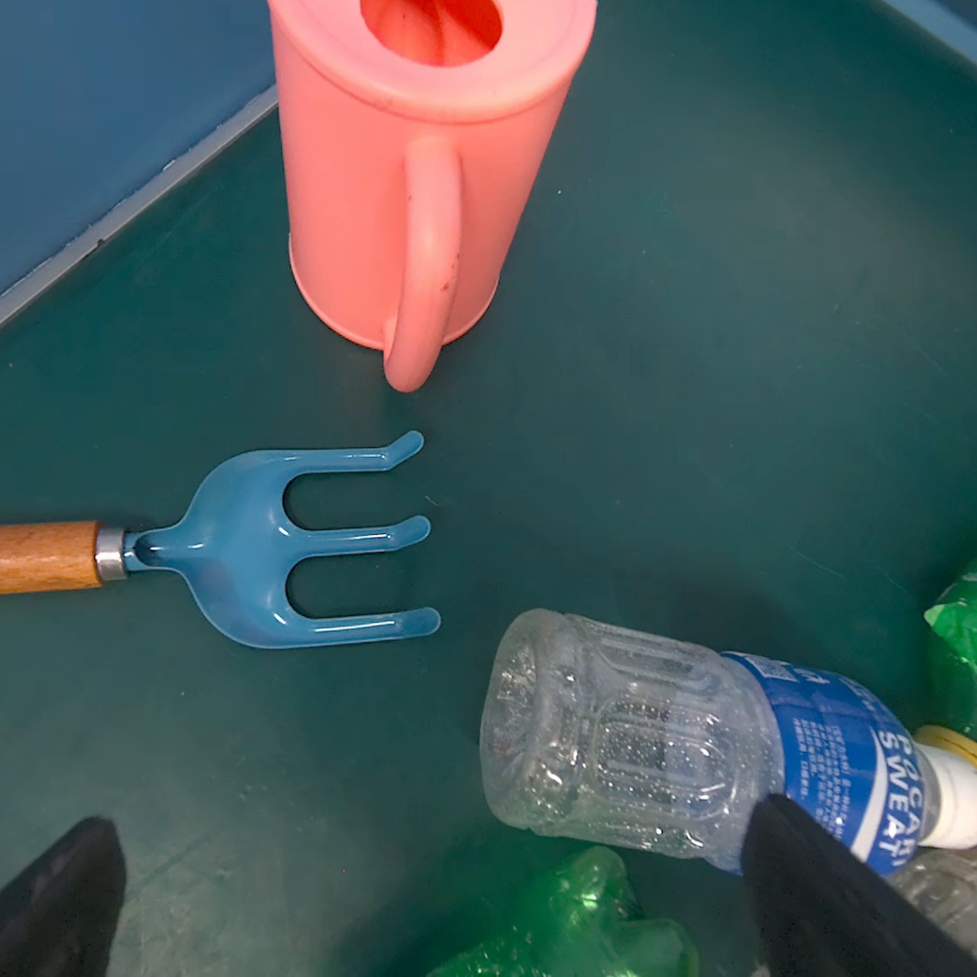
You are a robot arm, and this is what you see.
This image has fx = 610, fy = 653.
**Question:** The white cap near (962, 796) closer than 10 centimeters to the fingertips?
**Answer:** no

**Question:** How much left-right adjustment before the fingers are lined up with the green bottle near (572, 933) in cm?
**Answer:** right: 4.5 centimeters

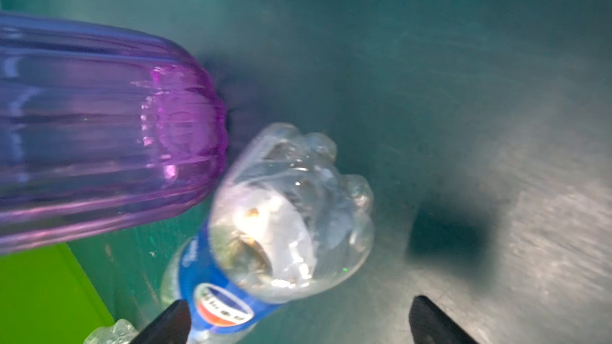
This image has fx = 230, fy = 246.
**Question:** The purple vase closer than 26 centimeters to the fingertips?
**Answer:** yes

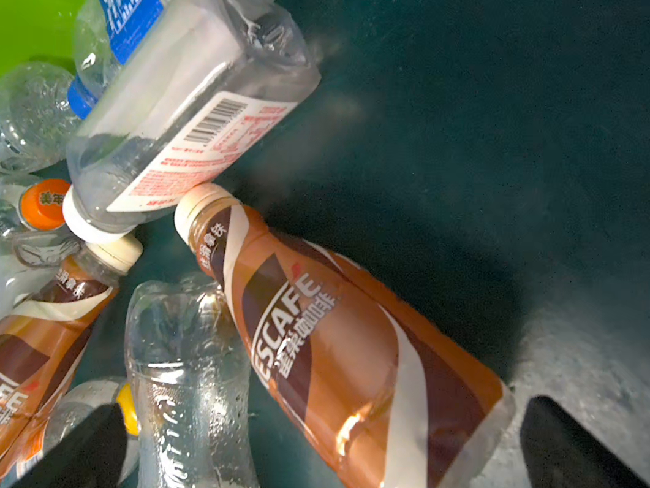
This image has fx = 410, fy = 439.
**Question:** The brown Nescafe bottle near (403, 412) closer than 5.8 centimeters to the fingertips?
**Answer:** yes

